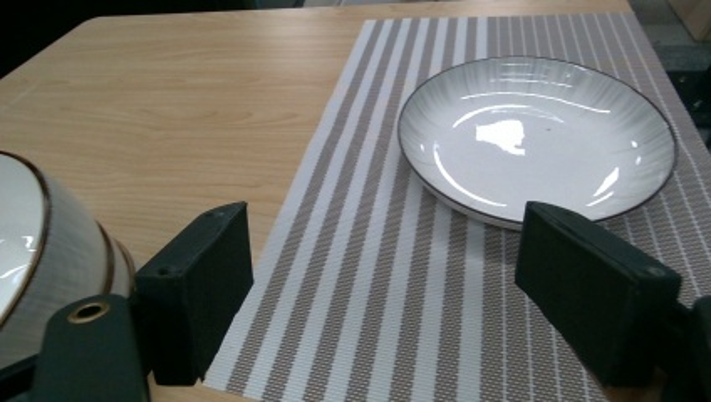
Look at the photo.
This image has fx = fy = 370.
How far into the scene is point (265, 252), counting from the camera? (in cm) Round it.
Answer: 26 centimetres
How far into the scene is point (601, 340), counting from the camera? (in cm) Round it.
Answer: 7 centimetres
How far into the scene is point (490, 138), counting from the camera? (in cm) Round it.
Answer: 29 centimetres
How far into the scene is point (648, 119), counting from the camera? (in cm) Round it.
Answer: 26 centimetres
